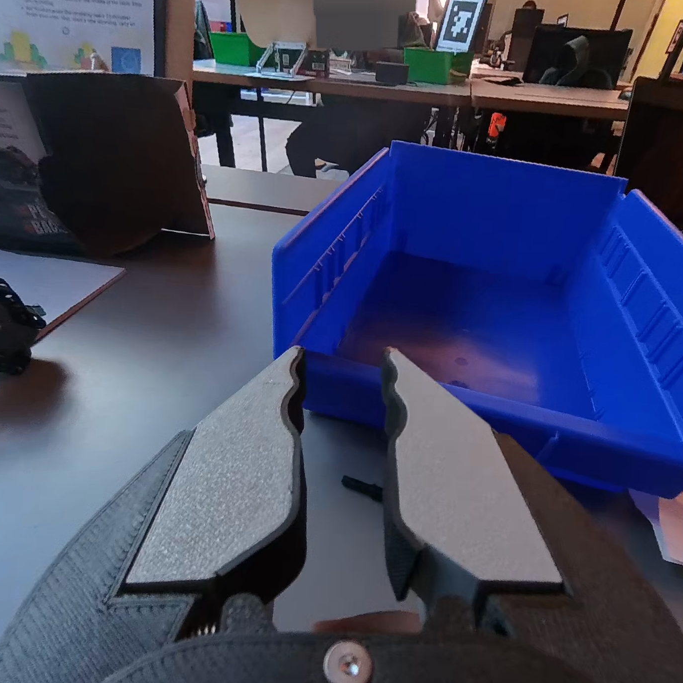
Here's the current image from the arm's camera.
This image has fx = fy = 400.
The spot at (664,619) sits 5.3 cm from the camera.
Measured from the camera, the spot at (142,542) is 6.5 cm away.
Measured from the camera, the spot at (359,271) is 33.6 cm away.
